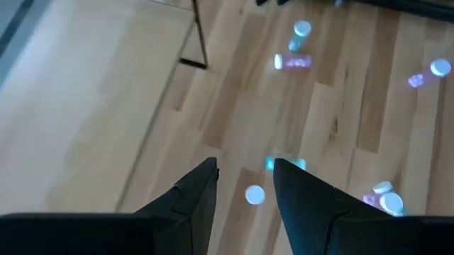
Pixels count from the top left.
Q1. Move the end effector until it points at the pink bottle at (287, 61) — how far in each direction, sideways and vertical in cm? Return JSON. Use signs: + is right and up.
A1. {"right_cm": 10.2, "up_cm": 2.8}

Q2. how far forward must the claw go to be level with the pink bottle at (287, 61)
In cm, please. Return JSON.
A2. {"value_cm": 36.4}

